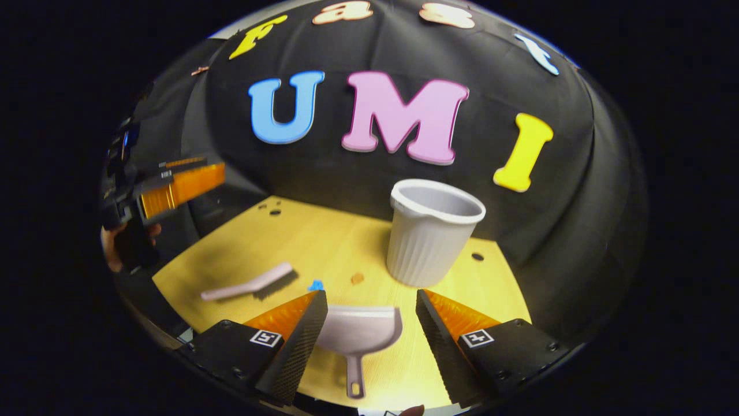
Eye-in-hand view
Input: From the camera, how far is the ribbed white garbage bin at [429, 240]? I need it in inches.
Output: 13.9 in.
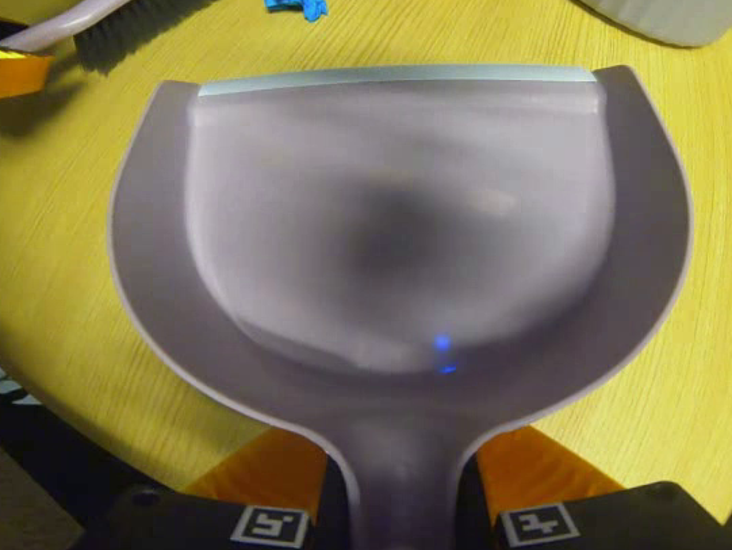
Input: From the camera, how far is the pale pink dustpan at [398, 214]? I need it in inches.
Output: 6.7 in.
